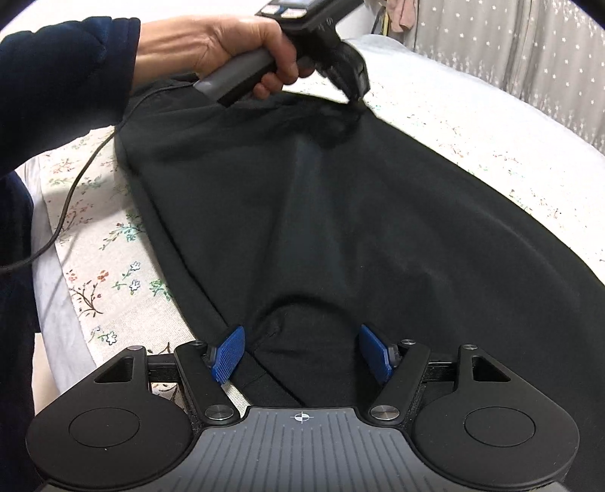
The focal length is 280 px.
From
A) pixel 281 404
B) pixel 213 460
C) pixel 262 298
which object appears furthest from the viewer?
pixel 262 298

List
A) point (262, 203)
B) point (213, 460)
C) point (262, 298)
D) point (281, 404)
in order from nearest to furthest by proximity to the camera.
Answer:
point (213, 460) < point (281, 404) < point (262, 298) < point (262, 203)

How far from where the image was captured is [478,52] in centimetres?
120.8

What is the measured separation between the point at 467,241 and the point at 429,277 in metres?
0.050

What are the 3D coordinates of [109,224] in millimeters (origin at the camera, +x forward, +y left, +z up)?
(197, 164, 32)

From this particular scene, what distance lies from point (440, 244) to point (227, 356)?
158 millimetres

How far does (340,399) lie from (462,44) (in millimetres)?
2149

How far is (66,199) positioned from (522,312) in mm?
409

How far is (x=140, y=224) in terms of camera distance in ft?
0.656

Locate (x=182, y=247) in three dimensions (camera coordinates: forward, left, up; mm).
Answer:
(176, 80, 10)

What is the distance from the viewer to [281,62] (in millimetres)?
207

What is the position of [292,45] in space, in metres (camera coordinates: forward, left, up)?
(0.203, 0.011, 0.197)

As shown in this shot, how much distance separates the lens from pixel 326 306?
0.153m

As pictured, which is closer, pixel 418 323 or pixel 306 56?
pixel 418 323

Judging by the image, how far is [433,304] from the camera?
0.153 meters

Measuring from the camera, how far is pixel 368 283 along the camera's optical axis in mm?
166

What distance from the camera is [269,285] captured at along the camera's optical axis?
15.9cm

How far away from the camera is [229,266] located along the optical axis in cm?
17.1

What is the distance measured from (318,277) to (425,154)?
0.601 feet

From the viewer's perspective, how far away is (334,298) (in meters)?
0.155

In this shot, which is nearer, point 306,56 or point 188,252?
point 188,252

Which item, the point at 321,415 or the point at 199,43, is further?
the point at 199,43

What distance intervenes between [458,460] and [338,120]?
1.024ft
